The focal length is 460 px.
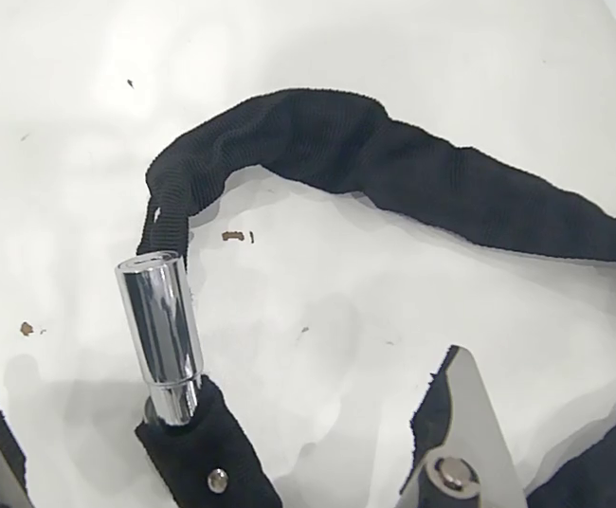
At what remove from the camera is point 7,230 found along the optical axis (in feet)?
0.50

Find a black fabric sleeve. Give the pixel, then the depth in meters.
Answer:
(579,234), 0.186 meters

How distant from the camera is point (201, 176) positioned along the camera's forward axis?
0.16 m

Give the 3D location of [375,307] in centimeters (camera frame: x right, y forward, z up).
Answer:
(2.5, 17.6, -2.0)

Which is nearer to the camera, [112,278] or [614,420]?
[112,278]

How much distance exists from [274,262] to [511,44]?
15.2 centimetres

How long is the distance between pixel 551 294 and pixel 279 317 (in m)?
0.11

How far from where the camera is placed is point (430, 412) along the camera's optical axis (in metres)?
0.11

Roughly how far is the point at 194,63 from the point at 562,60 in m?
0.17

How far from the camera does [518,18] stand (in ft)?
0.79

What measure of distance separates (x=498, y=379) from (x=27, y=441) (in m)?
0.17

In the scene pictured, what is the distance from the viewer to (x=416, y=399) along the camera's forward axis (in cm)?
16.7

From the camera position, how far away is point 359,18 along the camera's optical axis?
22.1 centimetres

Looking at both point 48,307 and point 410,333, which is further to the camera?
point 410,333

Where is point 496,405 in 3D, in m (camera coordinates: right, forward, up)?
(0.068, 0.174, -0.055)

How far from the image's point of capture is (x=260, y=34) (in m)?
0.21

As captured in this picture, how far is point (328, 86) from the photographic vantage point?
0.20 meters

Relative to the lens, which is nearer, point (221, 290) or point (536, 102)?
point (221, 290)
